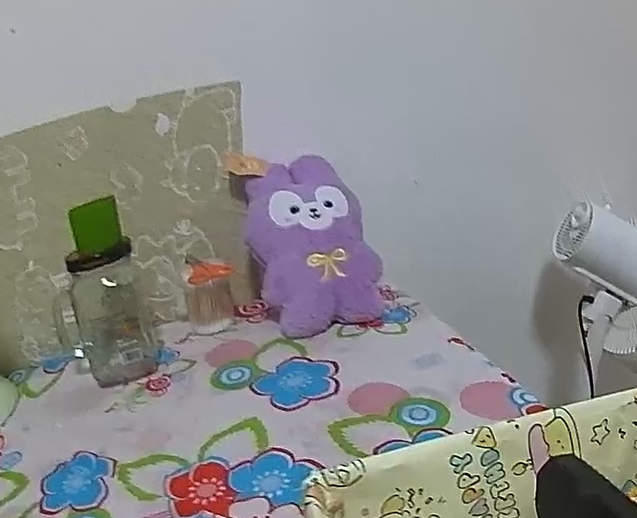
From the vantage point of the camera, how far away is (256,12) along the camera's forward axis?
2.100 ft

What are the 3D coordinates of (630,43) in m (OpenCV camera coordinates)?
(0.480, -0.400, 0.789)

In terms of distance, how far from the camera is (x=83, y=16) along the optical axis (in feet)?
1.898

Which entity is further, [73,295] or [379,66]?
[379,66]

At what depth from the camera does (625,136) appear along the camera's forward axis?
84.0 centimetres

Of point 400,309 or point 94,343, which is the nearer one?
point 94,343

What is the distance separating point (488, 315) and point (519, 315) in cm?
6.3

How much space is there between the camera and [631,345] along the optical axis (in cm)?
69.2

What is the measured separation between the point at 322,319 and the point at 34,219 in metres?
0.375

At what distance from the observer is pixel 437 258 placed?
2.628ft

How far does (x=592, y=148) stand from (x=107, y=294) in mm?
738

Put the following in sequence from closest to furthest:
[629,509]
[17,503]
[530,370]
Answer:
[629,509] < [17,503] < [530,370]

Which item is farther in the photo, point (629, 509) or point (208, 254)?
point (208, 254)

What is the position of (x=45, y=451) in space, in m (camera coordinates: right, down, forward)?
(-0.260, 0.155, 0.455)

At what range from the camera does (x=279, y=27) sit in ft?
2.146

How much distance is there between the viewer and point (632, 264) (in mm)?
677

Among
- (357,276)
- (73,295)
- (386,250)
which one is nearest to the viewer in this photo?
(73,295)

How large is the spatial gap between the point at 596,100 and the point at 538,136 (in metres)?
0.132

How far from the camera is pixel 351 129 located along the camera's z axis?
2.345 ft

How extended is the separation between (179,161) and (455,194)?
1.249 feet

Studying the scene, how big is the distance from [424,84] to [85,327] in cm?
50.9

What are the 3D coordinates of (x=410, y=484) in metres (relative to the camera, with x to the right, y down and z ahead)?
(0.041, 0.103, 0.239)

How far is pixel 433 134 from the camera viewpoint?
0.750 meters
